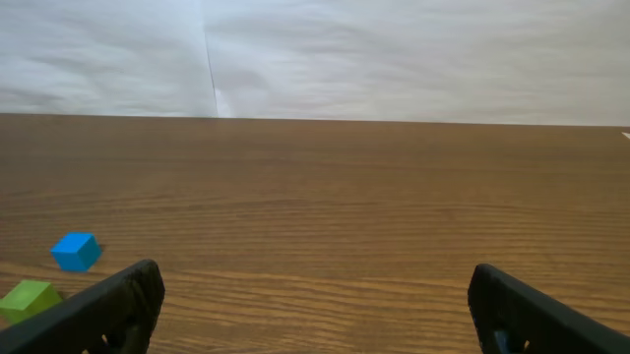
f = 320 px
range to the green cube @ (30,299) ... 26 cm
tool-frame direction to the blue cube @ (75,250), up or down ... Down
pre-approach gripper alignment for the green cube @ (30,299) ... 23 cm to the left; 13 cm down
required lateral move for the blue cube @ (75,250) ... Left
